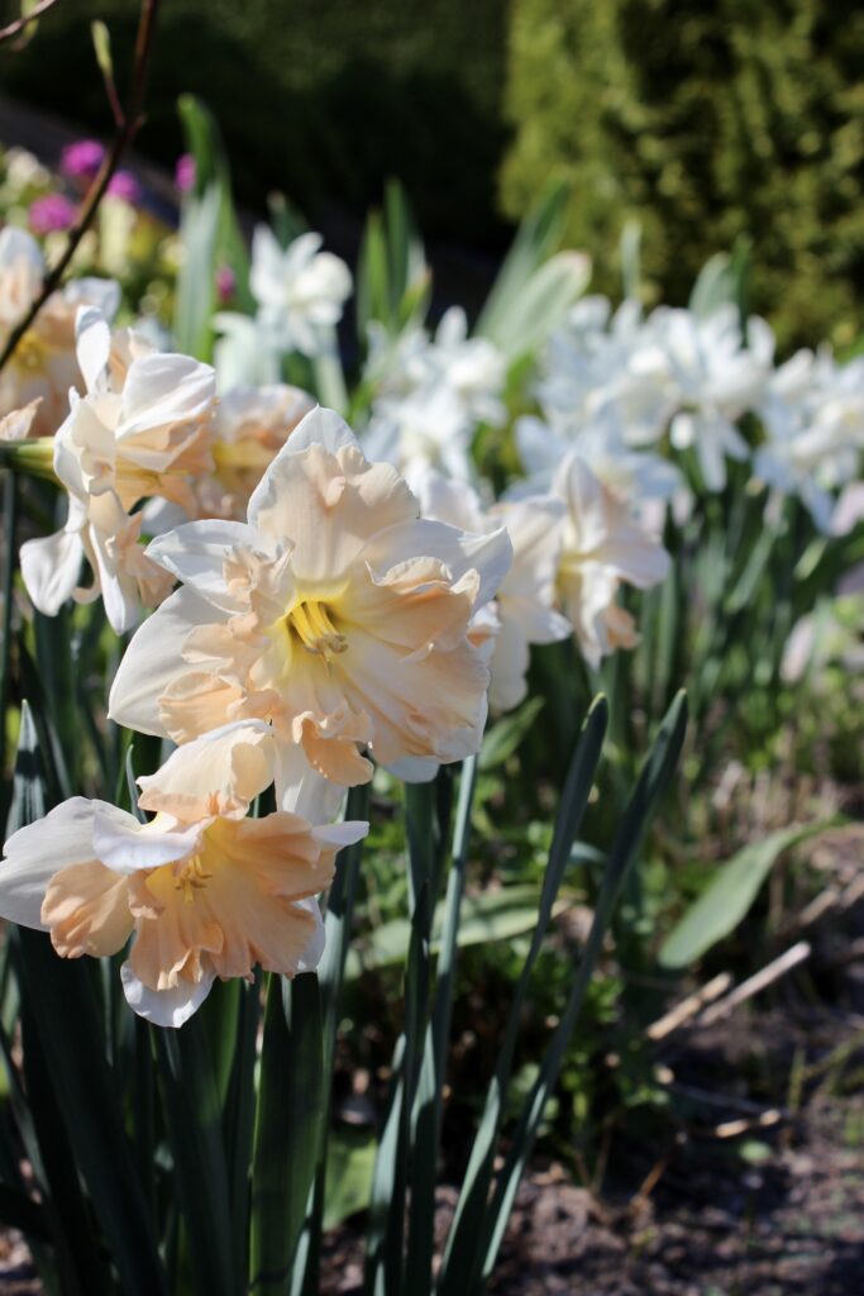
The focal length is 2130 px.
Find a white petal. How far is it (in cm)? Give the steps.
Position in the image: (156, 661)
Edge pixels: (123, 723), (192, 590)
Size in the image = sqrt((192 - 123)^2 + (723 - 590)^2) = 150 px
True size: about 3.8 cm
Depth = focal length * true size / size in the image = 2130 * 3.8 / 150 = 54.0 cm
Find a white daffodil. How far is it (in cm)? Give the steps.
Position in the image: (320, 619)
Edge pixels: (122, 662), (499, 581)
Size in the image = sqrt((499 - 122)^2 + (662 - 581)^2) = 386 px
True size: about 9.8 cm
Depth = focal length * true size / size in the image = 2130 * 9.8 / 386 = 54.1 cm
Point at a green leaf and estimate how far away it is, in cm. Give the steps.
Position in the image: (588, 962)
Edge pixels: (469, 1289), (682, 692)
Size in the image = sqrt((682 - 469)^2 + (1289 - 692)^2) = 634 px
True size: about 19.8 cm
Depth = focal length * true size / size in the image = 2130 * 19.8 / 634 = 66.5 cm
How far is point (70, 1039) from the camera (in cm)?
60.4
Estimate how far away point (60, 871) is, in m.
0.535
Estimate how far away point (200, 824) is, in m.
0.514
